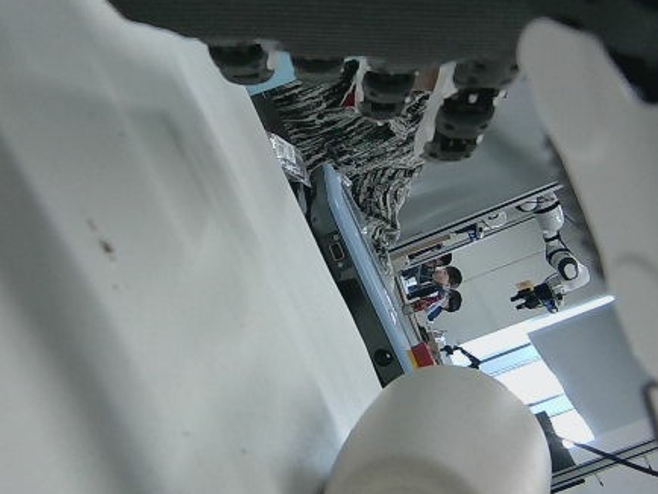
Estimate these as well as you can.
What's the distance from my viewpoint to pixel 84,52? ~0.184 meters
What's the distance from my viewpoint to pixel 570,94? ~0.078 meters
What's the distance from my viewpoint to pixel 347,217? ~0.658 meters
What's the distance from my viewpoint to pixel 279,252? ~0.343 meters
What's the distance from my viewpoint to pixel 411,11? ~0.084 meters
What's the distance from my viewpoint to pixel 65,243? ~0.133 meters
